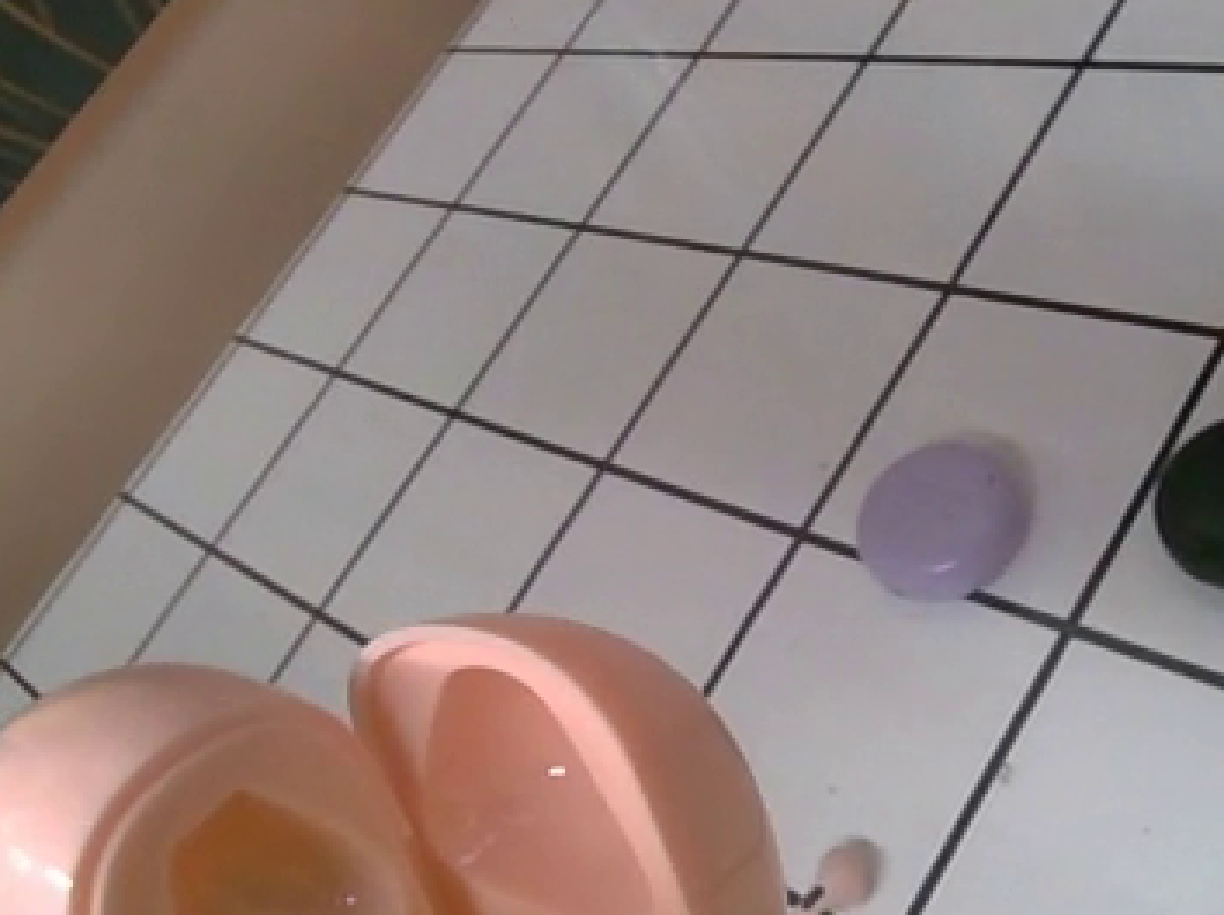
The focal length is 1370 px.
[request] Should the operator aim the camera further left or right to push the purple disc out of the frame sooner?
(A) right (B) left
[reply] B
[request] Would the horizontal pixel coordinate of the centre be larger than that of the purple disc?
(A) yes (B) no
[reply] B
